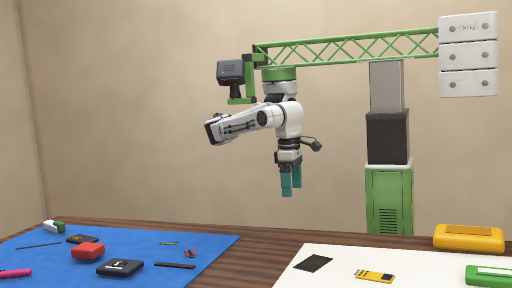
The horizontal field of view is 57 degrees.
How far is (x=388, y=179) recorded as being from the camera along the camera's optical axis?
1717 mm

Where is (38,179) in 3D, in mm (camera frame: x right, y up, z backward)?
(-1695, -277, -3692)

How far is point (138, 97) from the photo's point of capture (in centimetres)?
327.8

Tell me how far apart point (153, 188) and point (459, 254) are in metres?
2.35

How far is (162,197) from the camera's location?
334.3 cm

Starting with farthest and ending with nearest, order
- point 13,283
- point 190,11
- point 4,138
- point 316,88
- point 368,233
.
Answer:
point 4,138 → point 190,11 → point 316,88 → point 368,233 → point 13,283

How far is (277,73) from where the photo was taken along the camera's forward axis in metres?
1.83

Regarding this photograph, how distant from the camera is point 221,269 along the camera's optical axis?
1442 mm

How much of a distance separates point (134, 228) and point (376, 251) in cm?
96.1

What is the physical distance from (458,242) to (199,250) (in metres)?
0.82

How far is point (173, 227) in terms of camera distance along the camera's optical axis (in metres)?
1.88

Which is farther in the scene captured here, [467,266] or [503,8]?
[503,8]

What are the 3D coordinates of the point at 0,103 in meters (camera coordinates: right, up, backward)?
(-1.823, 0.289, -3.380)

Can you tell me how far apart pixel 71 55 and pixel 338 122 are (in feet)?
6.53

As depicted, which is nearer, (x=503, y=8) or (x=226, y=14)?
(x=503, y=8)

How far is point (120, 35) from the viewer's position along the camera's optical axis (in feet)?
10.65

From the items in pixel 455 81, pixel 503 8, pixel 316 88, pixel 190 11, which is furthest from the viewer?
pixel 190 11

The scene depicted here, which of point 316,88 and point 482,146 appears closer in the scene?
point 482,146

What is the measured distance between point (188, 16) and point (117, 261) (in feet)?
6.48

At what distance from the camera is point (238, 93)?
1755mm

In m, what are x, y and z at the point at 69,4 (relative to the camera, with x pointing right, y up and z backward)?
(-1.321, 0.988, -3.355)

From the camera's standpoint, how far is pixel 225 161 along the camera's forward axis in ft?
10.23

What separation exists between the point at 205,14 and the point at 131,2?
0.56m
